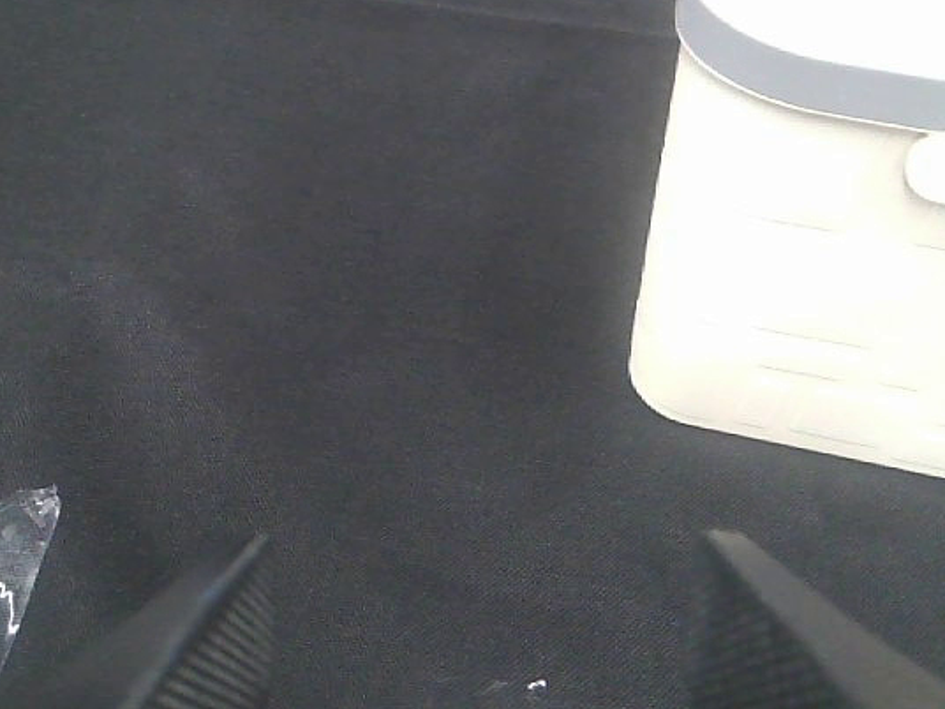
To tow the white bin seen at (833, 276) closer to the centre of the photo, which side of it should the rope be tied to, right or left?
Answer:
left
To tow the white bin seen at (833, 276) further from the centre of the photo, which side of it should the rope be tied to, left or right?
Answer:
right
